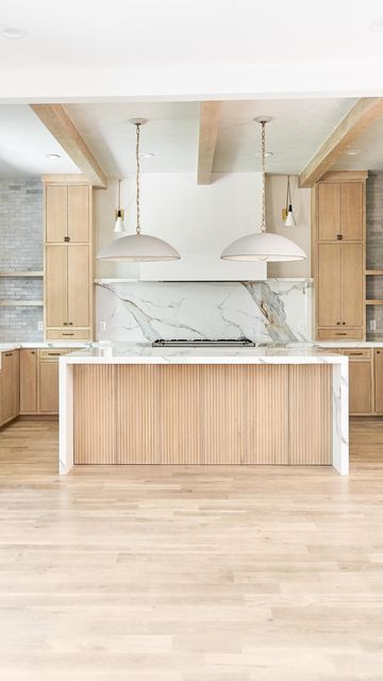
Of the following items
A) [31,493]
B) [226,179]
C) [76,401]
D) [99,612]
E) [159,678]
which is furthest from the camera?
[226,179]

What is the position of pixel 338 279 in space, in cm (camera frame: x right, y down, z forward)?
(159, -66, 704)

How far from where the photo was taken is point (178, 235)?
699 cm

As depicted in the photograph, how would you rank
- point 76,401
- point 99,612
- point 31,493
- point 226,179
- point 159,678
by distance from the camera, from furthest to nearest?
point 226,179
point 76,401
point 31,493
point 99,612
point 159,678

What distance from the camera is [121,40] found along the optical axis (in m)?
3.60

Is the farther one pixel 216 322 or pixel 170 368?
pixel 216 322

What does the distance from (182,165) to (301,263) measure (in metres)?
1.74

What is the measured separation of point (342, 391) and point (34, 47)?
2991 millimetres

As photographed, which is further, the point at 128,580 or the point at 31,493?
the point at 31,493

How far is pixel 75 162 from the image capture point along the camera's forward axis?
5.99 meters

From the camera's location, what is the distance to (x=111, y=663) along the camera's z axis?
6.91ft

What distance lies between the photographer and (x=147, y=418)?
4.99 meters

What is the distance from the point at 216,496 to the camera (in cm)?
408

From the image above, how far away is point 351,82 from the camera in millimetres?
3955

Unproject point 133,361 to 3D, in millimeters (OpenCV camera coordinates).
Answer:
(-419, 150, 4703)

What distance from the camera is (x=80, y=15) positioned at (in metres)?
3.26

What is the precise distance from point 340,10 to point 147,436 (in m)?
3.15

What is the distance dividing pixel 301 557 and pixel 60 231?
4.96 m

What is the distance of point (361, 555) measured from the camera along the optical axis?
3.04m

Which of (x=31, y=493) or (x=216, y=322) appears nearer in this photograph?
(x=31, y=493)

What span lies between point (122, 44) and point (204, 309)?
3921 mm

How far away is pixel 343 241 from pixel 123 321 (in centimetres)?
257

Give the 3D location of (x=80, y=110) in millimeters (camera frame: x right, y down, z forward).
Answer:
(-808, -1673, 4730)
